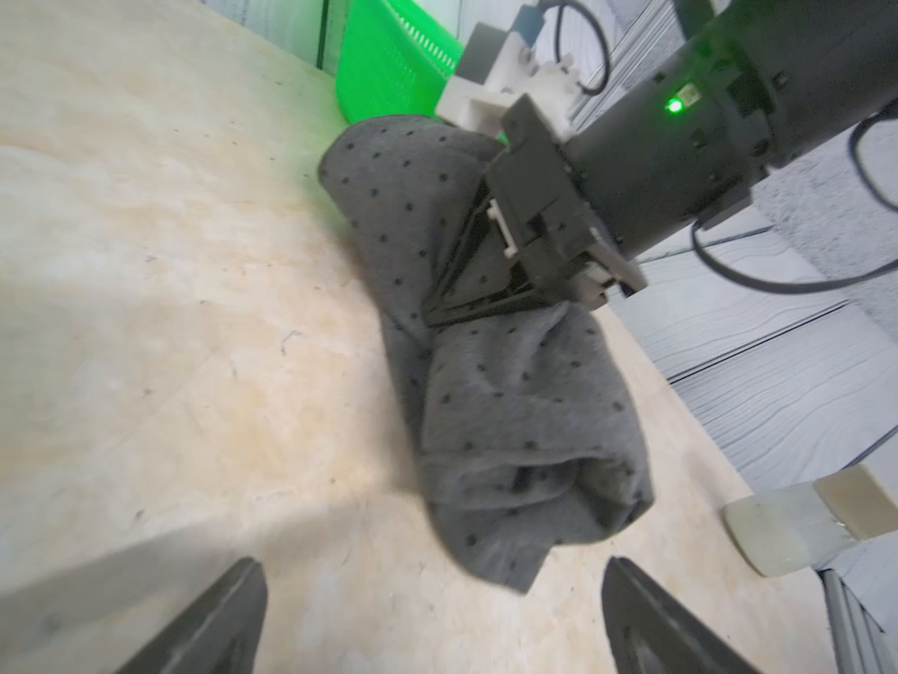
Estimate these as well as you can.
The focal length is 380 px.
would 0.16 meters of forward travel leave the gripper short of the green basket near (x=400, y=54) Yes
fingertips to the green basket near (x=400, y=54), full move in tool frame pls Go 1.2 centimeters left, 14.3 centimeters up and 26.6 centimeters forward.
